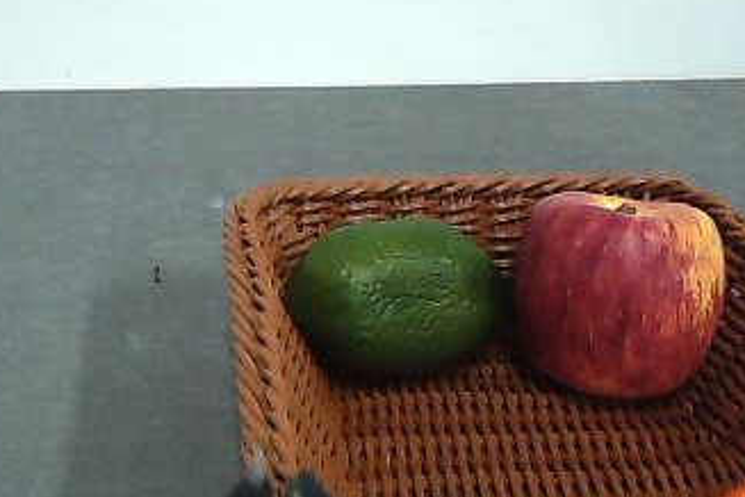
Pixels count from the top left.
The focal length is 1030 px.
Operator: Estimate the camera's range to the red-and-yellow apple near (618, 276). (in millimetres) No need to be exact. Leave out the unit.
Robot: 341
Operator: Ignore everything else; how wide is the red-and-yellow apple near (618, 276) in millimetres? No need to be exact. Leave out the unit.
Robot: 68
